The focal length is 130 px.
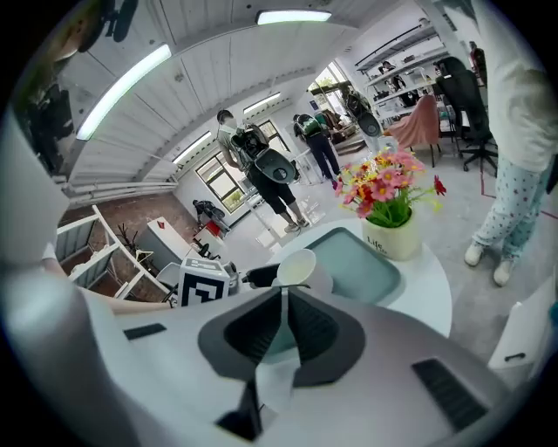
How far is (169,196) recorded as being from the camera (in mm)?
3519

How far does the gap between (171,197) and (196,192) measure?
2.899ft

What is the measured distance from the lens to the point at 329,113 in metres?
4.395

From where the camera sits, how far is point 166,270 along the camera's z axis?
115.3 centimetres

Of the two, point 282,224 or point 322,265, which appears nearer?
point 322,265

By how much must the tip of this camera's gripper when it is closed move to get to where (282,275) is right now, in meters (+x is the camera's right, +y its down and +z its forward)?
(0.007, 0.049, 0.132)

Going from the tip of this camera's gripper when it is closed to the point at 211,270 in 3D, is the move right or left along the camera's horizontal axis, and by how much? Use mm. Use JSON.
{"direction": "left", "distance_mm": 87}

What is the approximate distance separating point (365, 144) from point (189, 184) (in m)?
5.775

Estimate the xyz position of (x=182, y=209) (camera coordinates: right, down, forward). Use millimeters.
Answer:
(-3431, -396, 3858)

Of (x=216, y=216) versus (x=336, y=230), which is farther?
(x=216, y=216)

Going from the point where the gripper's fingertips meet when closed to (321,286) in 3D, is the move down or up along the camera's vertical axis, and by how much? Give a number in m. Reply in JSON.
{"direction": "down", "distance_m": 0.067}

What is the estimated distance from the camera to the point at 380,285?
19.3cm

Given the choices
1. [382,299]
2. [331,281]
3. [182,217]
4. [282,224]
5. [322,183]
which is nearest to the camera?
[382,299]

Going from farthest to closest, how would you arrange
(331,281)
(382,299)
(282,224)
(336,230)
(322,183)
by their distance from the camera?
(322,183) → (282,224) → (336,230) → (331,281) → (382,299)

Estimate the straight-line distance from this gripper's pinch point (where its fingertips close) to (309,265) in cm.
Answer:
13.8

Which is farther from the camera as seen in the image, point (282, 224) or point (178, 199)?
point (178, 199)

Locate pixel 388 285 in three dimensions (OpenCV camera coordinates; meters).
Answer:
(0.188, 0.115, 0.184)

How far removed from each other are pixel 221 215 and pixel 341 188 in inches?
172.42

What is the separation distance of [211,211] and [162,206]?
1456 millimetres

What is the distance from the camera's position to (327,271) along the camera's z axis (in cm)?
24.3

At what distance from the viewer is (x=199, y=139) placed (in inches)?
97.47

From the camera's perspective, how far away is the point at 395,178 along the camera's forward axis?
5.68 inches

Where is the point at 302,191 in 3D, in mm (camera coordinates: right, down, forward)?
(464, -726, 3128)

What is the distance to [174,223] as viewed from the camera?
3028mm

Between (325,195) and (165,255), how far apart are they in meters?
2.914

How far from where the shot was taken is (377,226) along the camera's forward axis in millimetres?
217

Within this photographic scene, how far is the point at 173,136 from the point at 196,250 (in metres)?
2.635
